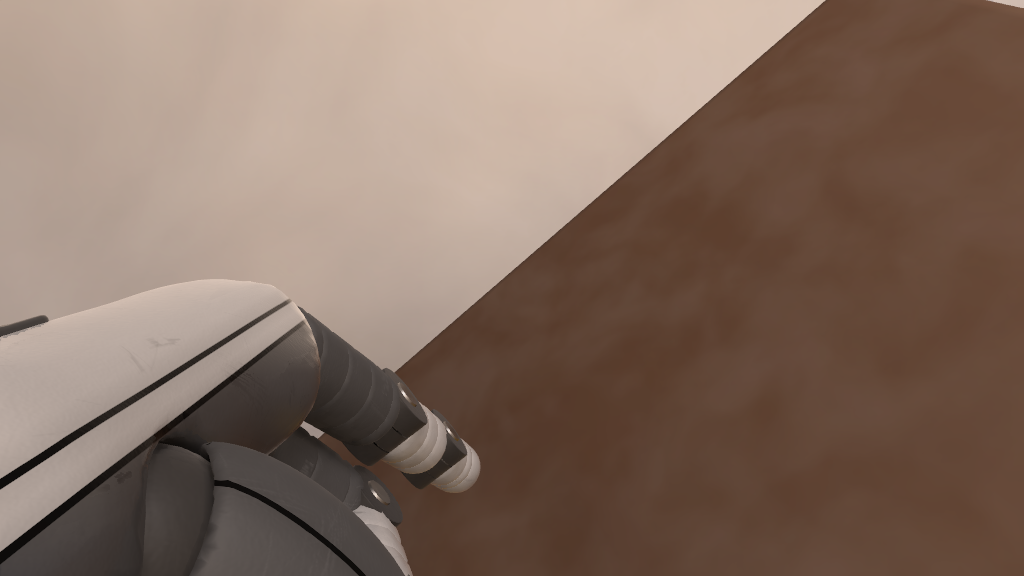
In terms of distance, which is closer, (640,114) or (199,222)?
(199,222)

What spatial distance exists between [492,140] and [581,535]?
954 mm

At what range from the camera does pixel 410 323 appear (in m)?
1.27

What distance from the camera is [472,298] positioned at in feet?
4.22

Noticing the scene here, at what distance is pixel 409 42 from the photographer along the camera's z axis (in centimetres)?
105.2

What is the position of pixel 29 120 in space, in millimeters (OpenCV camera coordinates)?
(-593, -206, 956)

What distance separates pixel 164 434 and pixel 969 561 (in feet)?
0.60

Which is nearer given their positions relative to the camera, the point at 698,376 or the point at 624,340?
the point at 698,376

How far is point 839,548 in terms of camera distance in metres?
0.20

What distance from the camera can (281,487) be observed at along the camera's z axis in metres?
0.08

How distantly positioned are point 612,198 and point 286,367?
0.864 ft

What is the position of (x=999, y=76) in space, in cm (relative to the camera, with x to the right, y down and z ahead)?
(16.7, -7.3, 26.7)

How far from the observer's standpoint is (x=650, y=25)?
1.15m

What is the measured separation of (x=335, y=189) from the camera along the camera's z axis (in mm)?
1121

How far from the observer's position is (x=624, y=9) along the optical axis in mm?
1124

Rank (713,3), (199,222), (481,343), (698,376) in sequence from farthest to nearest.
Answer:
(713,3) → (199,222) → (481,343) → (698,376)

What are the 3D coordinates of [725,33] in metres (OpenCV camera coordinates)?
(0.327, -0.390, 1.193)

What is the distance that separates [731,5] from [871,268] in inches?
40.79

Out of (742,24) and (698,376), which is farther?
(742,24)

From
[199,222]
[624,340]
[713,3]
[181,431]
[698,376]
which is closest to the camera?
[181,431]

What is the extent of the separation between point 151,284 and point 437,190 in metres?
0.43

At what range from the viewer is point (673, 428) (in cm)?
25.9

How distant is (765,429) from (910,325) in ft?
0.17
